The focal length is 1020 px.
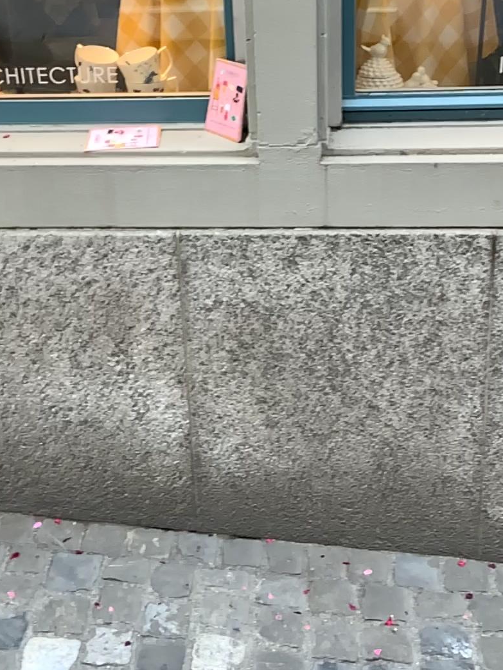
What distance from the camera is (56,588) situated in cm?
217

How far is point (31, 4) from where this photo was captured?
11.9 feet

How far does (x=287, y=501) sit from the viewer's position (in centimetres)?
231

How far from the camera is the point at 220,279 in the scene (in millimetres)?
2069

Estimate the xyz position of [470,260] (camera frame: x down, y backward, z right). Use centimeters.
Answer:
(-15, -201, 43)

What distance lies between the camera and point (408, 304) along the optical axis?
2055 mm

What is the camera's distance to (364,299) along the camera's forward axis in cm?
206

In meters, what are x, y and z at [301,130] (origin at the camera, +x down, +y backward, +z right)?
(-0.39, -1.95, 0.10)

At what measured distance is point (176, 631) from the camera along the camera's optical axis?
82.5 inches

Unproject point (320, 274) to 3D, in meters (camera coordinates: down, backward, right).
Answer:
(-0.12, -2.04, 0.14)

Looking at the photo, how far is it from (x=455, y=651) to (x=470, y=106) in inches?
42.2

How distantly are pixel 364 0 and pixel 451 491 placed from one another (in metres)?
1.09

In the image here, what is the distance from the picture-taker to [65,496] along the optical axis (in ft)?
7.71

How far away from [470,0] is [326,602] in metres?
1.38

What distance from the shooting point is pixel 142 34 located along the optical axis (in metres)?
2.40

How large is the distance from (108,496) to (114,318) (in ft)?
1.47

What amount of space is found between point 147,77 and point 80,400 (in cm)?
74
